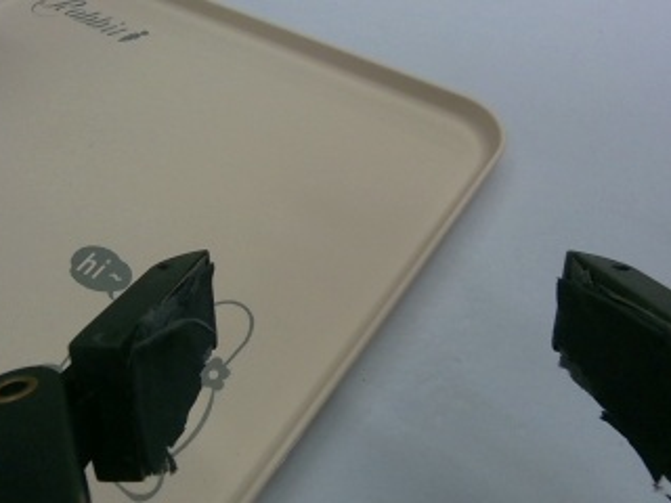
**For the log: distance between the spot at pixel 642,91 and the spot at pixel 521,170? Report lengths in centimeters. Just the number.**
11.1

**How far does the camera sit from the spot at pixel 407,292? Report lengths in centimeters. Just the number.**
18.7

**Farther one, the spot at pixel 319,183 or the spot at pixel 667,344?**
spot at pixel 319,183

